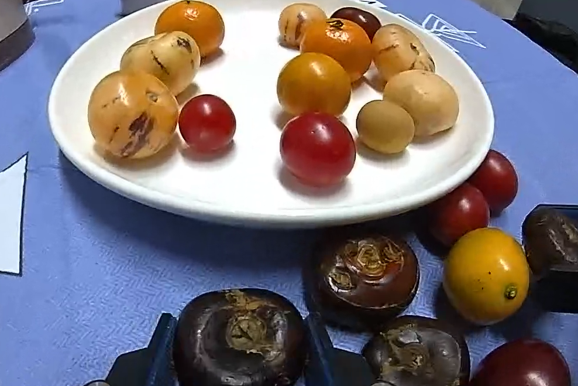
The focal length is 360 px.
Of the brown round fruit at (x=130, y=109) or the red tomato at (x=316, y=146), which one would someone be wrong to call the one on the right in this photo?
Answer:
the brown round fruit
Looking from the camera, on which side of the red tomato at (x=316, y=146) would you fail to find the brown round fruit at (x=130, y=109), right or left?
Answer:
right
